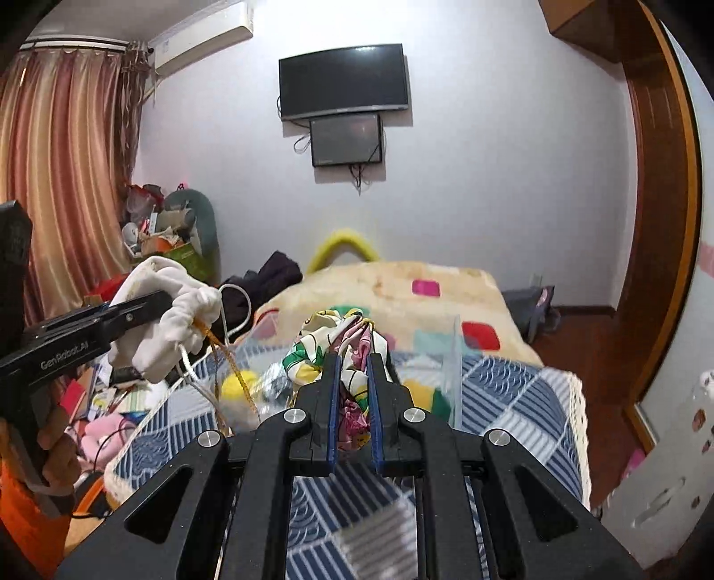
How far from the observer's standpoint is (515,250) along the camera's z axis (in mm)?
1502

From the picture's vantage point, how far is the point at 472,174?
1.362 m

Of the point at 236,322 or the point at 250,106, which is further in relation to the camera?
the point at 250,106

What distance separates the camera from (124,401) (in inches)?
22.83

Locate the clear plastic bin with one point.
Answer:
(453, 366)

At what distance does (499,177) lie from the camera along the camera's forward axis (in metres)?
1.334

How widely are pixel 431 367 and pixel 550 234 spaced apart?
167.2 centimetres

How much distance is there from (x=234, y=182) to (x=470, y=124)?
1.502 m

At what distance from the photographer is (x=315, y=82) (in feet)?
3.943

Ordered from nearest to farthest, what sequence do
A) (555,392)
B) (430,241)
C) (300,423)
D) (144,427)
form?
(300,423)
(555,392)
(144,427)
(430,241)

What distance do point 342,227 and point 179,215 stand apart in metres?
1.100

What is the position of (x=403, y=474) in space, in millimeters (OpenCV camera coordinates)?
(16, 51, 67)

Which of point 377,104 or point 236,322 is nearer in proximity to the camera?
point 236,322

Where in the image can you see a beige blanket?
(402, 286)

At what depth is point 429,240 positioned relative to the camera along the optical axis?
1580 mm

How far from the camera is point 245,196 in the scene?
162.6cm

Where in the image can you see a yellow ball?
(239, 388)

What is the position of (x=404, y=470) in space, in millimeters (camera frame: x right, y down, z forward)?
(16, 49, 66)

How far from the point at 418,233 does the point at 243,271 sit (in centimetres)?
121.4

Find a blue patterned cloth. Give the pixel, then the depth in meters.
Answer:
[513, 402], 0.252 meters

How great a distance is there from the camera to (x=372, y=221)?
1587 millimetres
